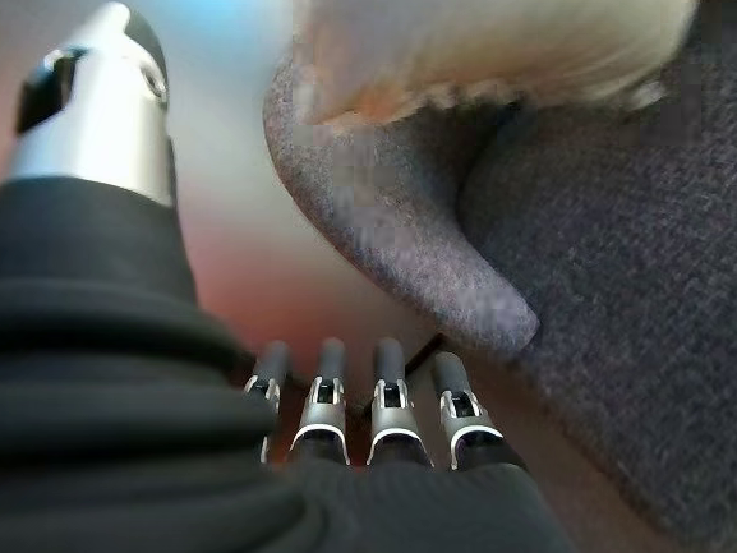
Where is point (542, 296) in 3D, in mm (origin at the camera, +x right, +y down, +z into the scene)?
(172, 21, 393)

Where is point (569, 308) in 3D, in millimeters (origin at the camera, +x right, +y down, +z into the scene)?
(184, 30, 364)

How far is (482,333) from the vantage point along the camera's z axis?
14.09 inches

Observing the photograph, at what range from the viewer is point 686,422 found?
0.858 feet

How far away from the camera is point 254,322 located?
0.954 metres

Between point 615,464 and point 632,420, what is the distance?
0.111 ft

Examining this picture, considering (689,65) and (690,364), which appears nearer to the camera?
(690,364)

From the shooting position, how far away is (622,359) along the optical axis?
309mm

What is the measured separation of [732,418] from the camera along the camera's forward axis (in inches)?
9.74

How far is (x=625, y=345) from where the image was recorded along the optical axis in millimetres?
312

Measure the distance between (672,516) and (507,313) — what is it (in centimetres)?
18.3

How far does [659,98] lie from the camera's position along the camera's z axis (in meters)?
0.416

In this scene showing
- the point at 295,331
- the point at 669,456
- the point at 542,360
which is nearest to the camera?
the point at 669,456

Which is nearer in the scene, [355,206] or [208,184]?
[355,206]

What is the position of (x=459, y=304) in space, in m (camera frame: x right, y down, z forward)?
(0.083, 0.027, 0.355)

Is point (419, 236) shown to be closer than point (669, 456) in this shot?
No

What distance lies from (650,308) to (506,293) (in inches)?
4.50

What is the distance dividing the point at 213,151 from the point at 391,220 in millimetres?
543

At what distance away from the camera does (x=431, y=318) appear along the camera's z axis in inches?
13.92

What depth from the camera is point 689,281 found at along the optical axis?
30.2cm

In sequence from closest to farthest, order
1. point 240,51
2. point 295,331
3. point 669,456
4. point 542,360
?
1. point 669,456
2. point 542,360
3. point 240,51
4. point 295,331

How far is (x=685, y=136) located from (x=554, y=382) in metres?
0.256

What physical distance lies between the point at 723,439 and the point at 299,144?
0.427 metres
